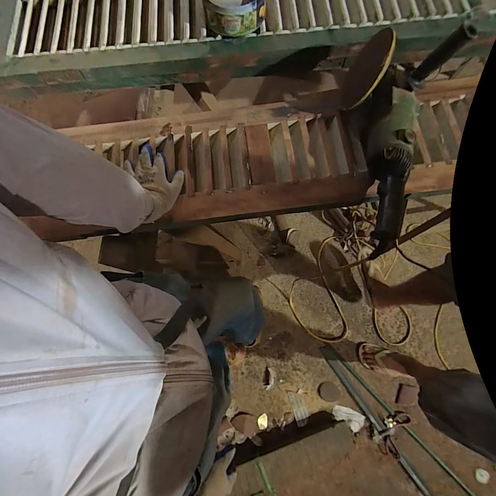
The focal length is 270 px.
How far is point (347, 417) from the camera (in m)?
1.085
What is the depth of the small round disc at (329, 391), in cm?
113.1
